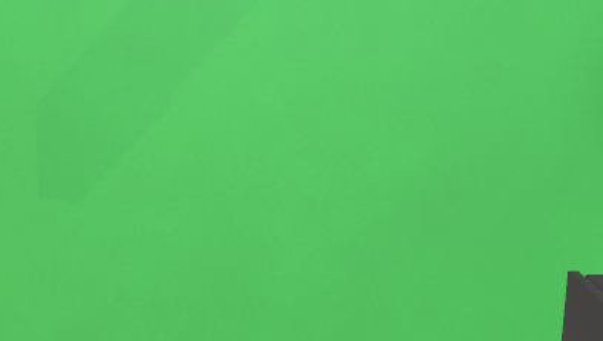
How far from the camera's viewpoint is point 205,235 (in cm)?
15.5

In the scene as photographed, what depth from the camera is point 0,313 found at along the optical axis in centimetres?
15.6

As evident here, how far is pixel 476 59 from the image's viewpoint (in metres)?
0.15

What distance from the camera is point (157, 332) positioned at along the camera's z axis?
6.28 inches

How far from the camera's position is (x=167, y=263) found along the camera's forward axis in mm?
156

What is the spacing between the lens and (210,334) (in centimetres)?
16.1

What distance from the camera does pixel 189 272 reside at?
6.17 inches

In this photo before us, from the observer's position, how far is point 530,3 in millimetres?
149
